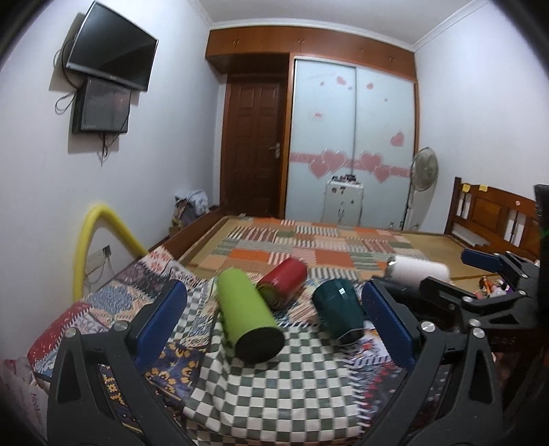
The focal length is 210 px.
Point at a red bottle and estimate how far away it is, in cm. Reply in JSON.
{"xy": [284, 282], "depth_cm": 33.7}
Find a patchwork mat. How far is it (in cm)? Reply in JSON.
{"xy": [308, 243], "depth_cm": 111.3}
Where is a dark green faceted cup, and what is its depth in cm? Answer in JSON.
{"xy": [338, 314], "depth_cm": 25.2}
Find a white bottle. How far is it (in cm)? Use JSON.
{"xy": [416, 270], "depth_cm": 32.5}
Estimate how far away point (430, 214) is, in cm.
174.8
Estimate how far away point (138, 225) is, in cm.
131.9
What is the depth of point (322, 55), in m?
1.754
